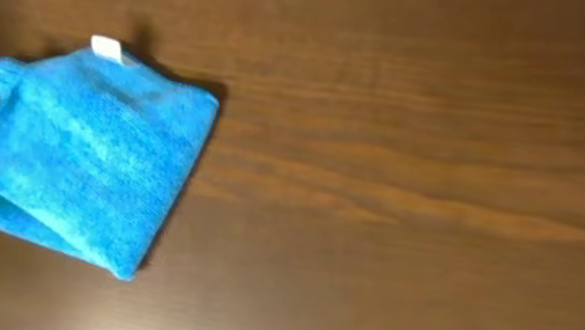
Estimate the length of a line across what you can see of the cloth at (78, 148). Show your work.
Physical span: about 13.7 cm
Edges: (41, 243), (113, 60)
Apparent span = sqrt((113 - 41)^2 + (243 - 60)^2) = 197 px
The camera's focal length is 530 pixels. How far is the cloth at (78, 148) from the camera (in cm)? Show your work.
Depth = focal length * physical span / apparent span = 530 * 13.7 / 197 = 36.9 cm
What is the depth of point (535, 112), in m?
0.340
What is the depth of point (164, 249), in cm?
37.7
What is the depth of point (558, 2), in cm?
34.2
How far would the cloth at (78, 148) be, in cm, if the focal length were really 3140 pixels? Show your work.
Depth = focal length * physical span / apparent span = 3140 * 13.7 / 197 = 218.4 cm
